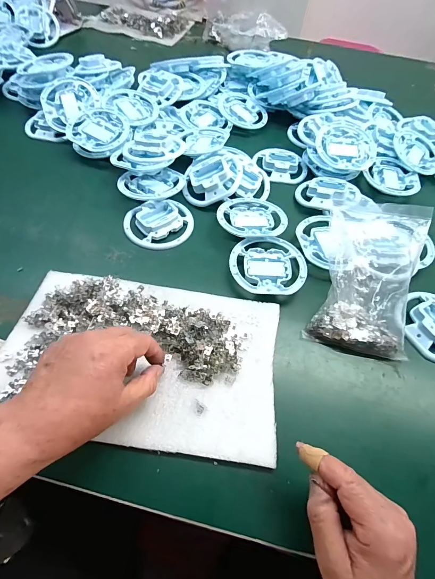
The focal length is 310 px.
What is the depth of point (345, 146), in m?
0.529
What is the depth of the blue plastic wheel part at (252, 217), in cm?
47.7
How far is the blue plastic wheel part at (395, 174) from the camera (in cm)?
55.9
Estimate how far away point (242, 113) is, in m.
0.638
